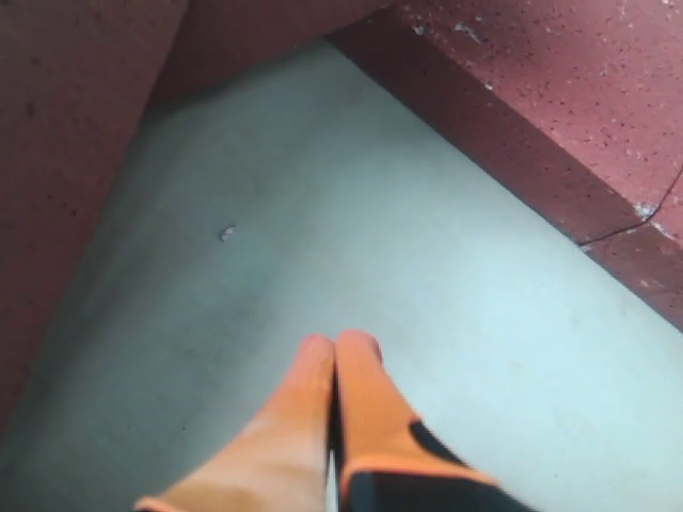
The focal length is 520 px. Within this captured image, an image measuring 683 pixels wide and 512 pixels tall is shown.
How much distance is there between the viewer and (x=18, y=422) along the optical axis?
0.668ft

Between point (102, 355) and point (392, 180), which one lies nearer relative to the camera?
point (102, 355)

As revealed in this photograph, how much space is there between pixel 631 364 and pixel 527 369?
5.2 centimetres

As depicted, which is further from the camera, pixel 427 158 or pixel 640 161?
pixel 427 158

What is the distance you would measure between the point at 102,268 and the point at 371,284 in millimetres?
115

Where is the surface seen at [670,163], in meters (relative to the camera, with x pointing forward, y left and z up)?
(0.218, -0.136, 0.029)

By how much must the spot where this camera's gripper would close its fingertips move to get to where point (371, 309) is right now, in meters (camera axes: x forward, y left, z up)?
(0.115, -0.015, -0.002)

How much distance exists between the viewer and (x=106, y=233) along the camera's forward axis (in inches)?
8.84

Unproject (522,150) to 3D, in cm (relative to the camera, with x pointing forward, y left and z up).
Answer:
(22.8, -7.9, 3.6)

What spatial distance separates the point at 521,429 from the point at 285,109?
18.1 cm

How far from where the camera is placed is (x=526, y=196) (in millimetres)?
252

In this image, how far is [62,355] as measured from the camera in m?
0.211

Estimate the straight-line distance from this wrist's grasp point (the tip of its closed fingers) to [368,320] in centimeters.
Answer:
11.5

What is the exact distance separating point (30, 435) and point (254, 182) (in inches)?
5.25

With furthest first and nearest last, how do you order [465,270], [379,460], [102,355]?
[465,270]
[102,355]
[379,460]

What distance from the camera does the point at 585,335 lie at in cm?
24.9

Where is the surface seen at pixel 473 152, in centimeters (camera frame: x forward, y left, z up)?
(25.2, -6.4, 3.9)

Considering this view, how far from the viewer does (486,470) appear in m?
0.228

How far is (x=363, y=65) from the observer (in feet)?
0.844

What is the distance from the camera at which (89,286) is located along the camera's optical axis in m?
0.218

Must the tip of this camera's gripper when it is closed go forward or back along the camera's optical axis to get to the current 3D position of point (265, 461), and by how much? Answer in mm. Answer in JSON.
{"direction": "back", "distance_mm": 51}

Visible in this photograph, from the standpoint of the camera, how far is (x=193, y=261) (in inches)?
8.96

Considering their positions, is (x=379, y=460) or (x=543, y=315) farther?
(x=543, y=315)

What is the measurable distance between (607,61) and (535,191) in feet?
0.202

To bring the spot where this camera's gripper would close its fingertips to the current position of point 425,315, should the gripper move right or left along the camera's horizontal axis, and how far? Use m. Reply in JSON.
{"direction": "right", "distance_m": 0.039}

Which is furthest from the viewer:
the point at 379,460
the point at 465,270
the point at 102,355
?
the point at 465,270

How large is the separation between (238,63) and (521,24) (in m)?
0.119
